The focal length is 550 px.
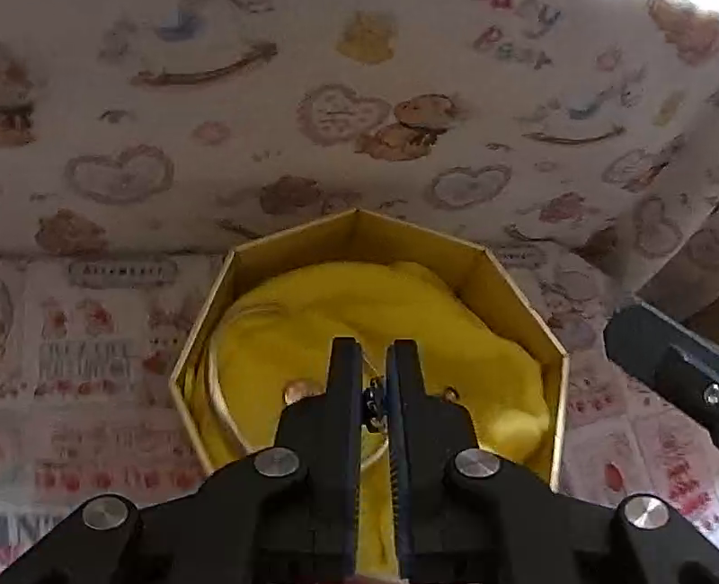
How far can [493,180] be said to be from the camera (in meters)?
0.216

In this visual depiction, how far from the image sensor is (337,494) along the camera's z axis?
3.22 inches

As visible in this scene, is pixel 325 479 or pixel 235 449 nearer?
pixel 325 479

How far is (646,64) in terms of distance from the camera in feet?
0.514

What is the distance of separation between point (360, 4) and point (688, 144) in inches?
7.18

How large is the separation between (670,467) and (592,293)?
0.100 metres

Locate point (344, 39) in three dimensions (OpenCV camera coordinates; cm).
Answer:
(-0.4, -6.6, 13.4)

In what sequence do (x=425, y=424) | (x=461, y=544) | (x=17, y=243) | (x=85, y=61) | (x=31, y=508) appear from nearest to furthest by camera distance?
1. (x=461, y=544)
2. (x=425, y=424)
3. (x=85, y=61)
4. (x=31, y=508)
5. (x=17, y=243)

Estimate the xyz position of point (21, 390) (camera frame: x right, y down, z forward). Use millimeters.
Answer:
(-120, 39, 169)

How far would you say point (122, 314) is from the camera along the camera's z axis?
0.193 metres

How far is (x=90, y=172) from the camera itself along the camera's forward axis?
159mm

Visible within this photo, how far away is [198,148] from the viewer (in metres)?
0.163

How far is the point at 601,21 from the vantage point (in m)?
0.138

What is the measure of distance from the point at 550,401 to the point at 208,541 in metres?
0.135

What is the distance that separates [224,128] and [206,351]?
0.068 metres

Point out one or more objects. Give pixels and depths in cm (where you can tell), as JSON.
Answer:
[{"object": "thin bangle", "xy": [217, 402]}, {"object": "gold octagonal box", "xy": [359, 233], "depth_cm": 20.1}]

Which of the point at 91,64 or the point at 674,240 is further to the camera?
the point at 674,240

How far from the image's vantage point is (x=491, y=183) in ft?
0.713
